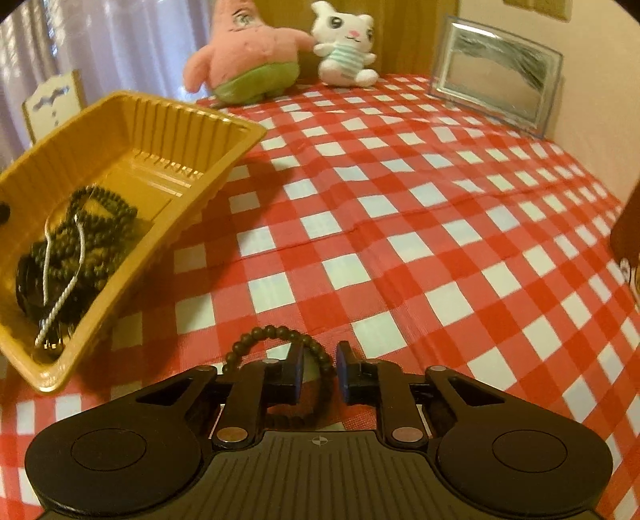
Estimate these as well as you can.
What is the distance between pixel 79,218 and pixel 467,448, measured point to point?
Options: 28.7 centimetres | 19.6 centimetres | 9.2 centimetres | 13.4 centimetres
28.7 centimetres
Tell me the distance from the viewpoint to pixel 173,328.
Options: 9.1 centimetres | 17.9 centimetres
17.9 centimetres
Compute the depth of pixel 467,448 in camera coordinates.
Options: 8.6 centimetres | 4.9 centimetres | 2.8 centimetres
4.9 centimetres
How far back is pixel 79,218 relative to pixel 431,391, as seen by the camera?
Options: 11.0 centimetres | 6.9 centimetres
11.0 centimetres
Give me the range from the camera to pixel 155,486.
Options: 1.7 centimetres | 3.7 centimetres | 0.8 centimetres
3.7 centimetres
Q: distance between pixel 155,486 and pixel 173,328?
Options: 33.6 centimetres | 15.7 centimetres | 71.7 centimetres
15.7 centimetres
